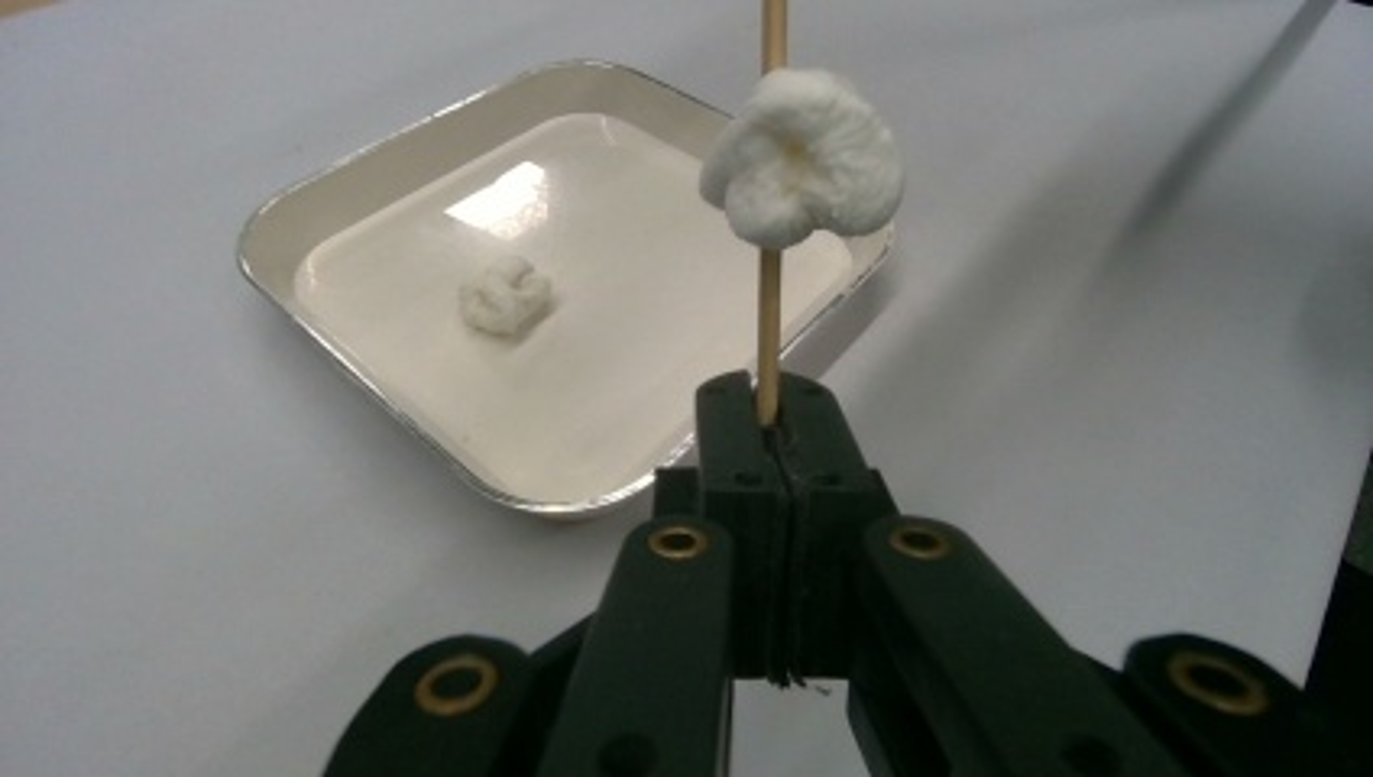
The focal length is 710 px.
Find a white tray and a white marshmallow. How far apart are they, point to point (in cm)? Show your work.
White tray: pixel (545, 169), depth ≈ 24.8 cm
White marshmallow: pixel (506, 296), depth ≈ 19.0 cm
Gap in the image plane ≈ 5.2 cm
Depth gap = 24.8 - 19.0 = 5.8 cm
Distance = √(gap in the image plane² + depth gap²) = √(5.2² + 5.8²) = 7.8 cm
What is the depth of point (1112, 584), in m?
0.161
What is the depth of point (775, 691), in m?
0.144
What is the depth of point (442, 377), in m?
0.189
